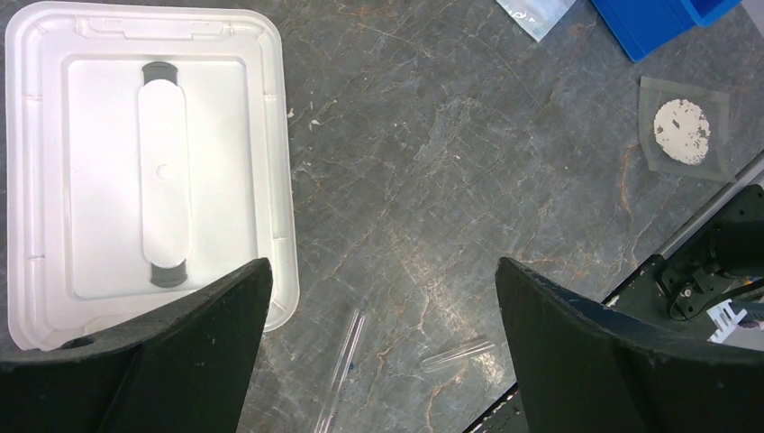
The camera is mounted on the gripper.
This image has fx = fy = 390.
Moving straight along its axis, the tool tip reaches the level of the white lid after 0.16 m.
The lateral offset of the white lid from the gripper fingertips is 0.21 m to the left.
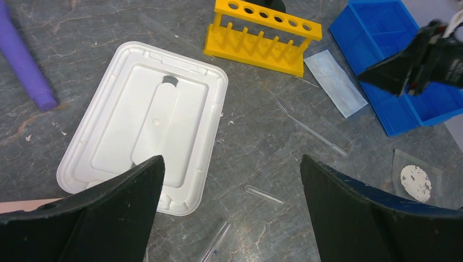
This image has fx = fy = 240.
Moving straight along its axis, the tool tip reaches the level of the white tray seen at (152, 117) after 0.21 m.
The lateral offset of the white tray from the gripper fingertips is 0.15 m to the left.
